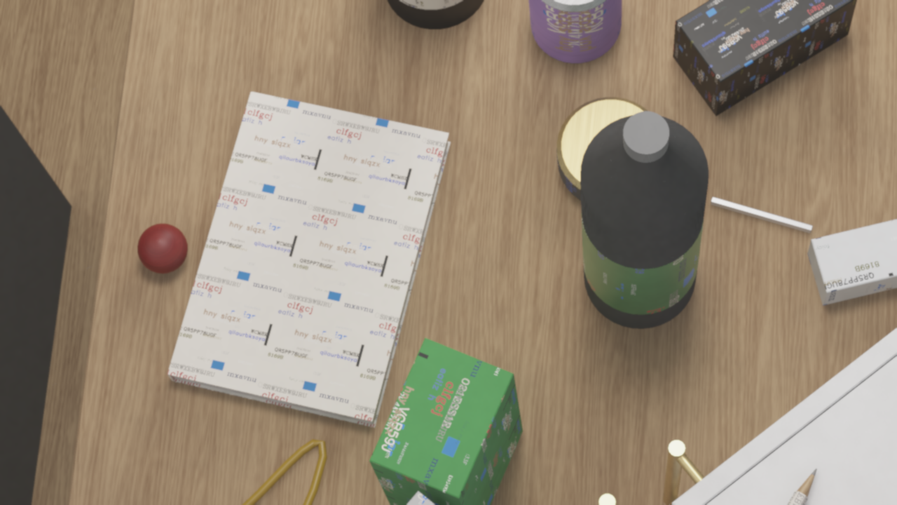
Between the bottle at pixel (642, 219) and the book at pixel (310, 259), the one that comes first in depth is the bottle.
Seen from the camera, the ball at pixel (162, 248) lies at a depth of 1.72 m.
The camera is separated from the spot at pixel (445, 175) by 1.77 m.
